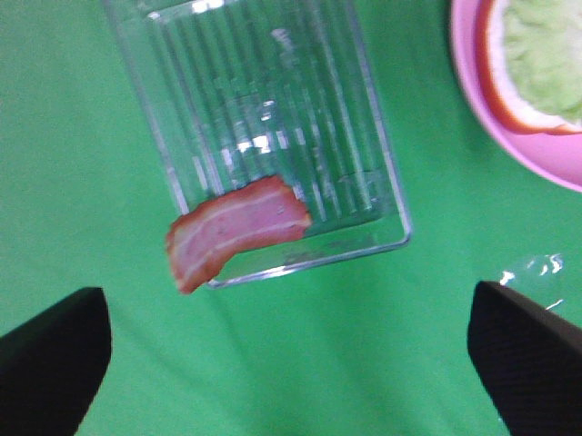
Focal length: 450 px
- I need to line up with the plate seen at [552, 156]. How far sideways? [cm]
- right by 17.1 cm
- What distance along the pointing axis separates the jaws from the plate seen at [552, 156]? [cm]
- 17.6 cm
